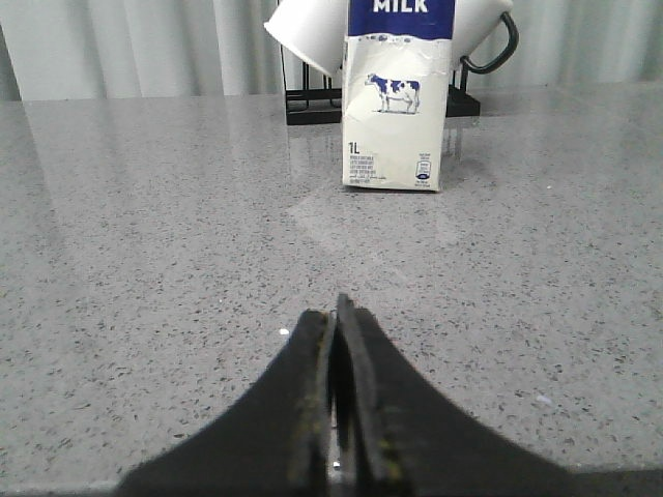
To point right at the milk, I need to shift 1.9 inches to the right and 2.3 inches up.
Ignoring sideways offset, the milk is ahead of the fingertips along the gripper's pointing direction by 10.4 inches.
